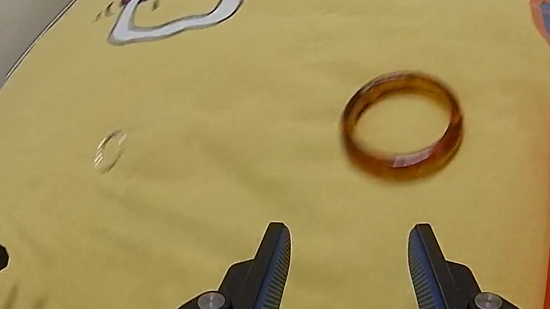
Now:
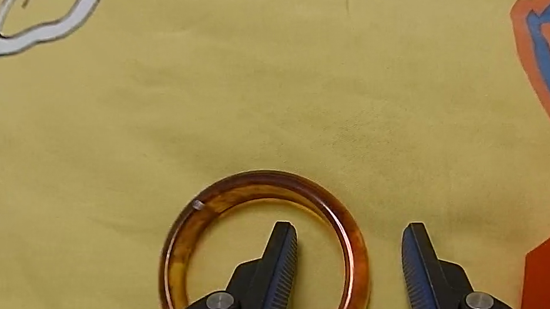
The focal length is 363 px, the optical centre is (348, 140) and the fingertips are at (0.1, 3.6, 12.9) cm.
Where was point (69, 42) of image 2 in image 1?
[222, 26]
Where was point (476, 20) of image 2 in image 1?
[507, 6]
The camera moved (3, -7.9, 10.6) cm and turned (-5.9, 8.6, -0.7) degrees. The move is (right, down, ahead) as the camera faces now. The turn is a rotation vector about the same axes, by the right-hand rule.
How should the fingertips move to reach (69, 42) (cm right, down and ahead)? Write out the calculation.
Match in image 1: (222, 26)
Lens distortion: too large to triangulate
Estimated depth ≈ 19.6 cm
Right of the camera ≈ -20.1 cm
Down from the camera ≈ -7.1 cm
From the fingertips = (right, down, depth) − fingertips = (-20.1, -7.1, 19.6) − (0.1, 3.6, 12.9) = (-20.2, -10.7, 6.7) cm
Between the fingers? no
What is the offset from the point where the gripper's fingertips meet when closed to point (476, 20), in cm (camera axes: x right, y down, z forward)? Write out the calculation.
Match in image 1: (507, 6)
Lens distortion: too large to triangulate
Estimated depth ≈ 17.4 cm
Right of the camera ≈ 6.7 cm
Down from the camera ≈ -6.2 cm
From the fingertips = (right, down, depth) − fingertips = (6.7, -6.2, 17.4) − (0.1, 3.6, 12.9) = (6.6, -9.8, 4.5) cm
Between the fingers? no
